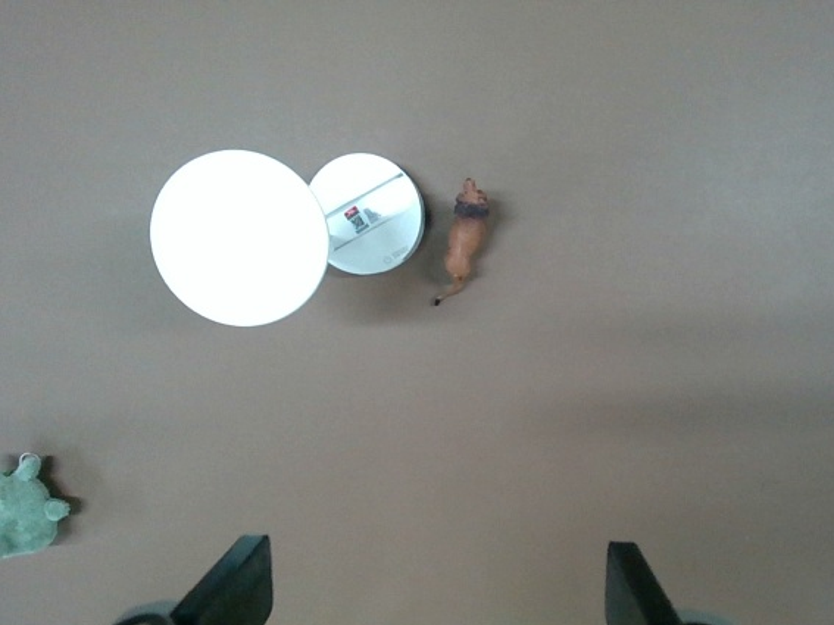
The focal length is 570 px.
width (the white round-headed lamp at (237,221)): 11.5 cm.
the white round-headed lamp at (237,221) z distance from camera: 38.1 cm.
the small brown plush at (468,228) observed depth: 54.0 cm.
